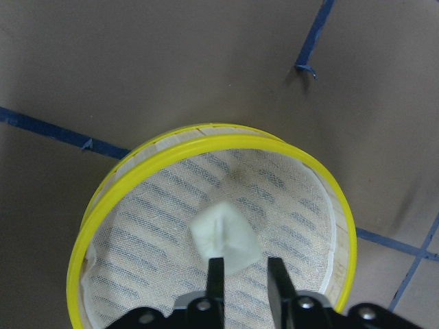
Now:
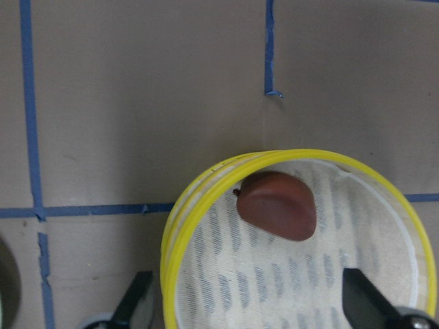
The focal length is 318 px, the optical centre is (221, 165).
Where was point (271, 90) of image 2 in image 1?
[304, 63]
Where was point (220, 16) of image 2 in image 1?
out of view
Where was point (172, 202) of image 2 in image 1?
[128, 149]
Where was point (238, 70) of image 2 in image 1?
[278, 20]
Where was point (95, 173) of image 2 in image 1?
[36, 66]
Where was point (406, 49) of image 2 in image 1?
out of view
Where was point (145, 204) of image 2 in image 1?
[91, 138]
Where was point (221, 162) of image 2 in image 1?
[211, 123]
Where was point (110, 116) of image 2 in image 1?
out of view
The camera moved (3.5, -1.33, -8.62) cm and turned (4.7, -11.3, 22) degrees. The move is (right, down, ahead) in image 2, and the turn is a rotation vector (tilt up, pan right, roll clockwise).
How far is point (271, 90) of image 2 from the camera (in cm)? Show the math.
Match in image 1: (304, 63)
Lens distortion: small
With the camera's turn undone = (304, 63) rotated by (-4.7, 11.3, -22) degrees = (328, 49)
Parallax in x = 328 - 271 = 57 px
Pixels from centre = 328 - 221 = 107 px
Depth = (focal length · move right - pixels from centre · move ahead) / parallax = (318 · 3.5 - 107 · (-8.62)) / 57 = (1113 - (-922.34)) / 57 = 2035.34 / 57 = 35.7 cm
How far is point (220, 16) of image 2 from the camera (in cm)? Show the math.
Match in image 1: out of view, so can't triangulate
Estimated depth ≈ 34.0 cm
